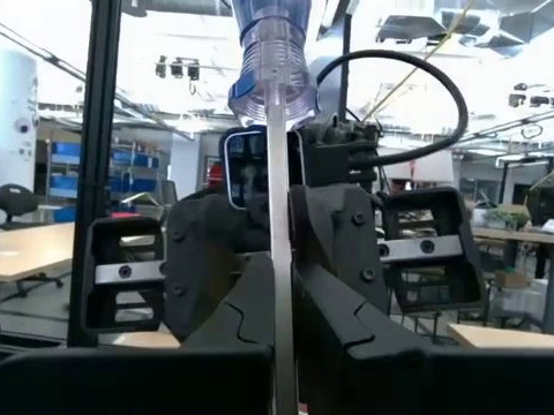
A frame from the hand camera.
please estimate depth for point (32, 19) approx. 11.1 ft
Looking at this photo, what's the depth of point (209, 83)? approx. 14.6 ft
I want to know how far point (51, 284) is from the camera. approx. 11.2 ft
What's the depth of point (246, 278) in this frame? approx. 0.3 ft
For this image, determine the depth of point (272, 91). approx. 0.4 ft
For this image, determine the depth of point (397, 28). approx. 11.2 ft
